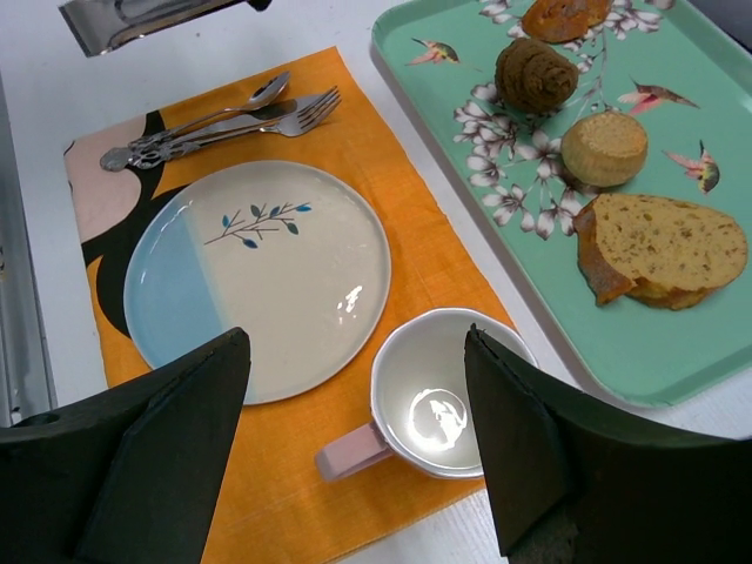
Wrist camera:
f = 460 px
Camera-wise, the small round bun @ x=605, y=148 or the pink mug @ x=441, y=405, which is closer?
The pink mug

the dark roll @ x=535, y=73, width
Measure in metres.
Roughly 0.069 metres

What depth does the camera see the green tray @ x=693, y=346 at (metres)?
Roughly 0.334 metres

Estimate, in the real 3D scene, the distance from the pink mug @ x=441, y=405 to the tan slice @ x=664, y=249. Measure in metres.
Roughly 0.205 metres

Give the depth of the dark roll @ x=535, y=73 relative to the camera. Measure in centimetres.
Roughly 36.8 centimetres

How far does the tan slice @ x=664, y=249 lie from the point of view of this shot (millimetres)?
Roughly 340 millimetres

